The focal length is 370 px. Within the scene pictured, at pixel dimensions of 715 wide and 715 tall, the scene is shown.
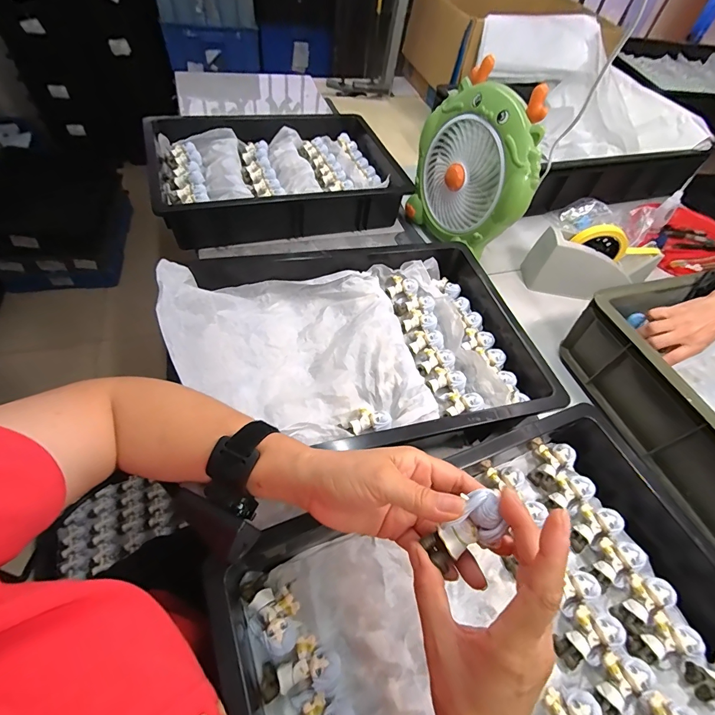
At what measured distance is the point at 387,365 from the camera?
1.544 feet

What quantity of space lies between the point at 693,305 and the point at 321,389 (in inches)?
20.05

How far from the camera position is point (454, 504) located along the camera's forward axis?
0.235 m

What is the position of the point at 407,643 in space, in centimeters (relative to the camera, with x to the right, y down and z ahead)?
(4.5, 25.3, 32.7)

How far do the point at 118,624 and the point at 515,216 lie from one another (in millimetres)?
648

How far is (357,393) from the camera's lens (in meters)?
0.459

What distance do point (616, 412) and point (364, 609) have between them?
0.443 m

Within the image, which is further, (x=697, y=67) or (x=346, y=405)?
(x=697, y=67)

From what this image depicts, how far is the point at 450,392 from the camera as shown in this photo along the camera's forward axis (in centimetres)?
47.4

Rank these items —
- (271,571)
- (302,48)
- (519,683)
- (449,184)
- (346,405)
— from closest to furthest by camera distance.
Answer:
(519,683) → (271,571) → (346,405) → (449,184) → (302,48)

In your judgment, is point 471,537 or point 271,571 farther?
point 271,571

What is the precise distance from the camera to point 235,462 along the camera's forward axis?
0.275 metres

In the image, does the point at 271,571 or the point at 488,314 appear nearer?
the point at 271,571

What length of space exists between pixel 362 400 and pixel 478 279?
0.293 metres

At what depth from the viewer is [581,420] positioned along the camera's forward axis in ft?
1.382

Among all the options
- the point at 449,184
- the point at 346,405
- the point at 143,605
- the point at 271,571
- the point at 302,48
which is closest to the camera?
the point at 143,605

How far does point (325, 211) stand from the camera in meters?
0.656

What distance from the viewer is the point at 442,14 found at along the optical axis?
43.18 inches

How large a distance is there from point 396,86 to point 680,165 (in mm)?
841

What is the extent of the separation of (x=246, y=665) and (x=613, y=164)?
1.015 metres

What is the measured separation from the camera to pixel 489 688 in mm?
200

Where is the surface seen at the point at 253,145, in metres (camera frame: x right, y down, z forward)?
(-0.225, -0.461, 0.803)

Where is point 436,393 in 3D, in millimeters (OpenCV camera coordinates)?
(103, 47, 477)
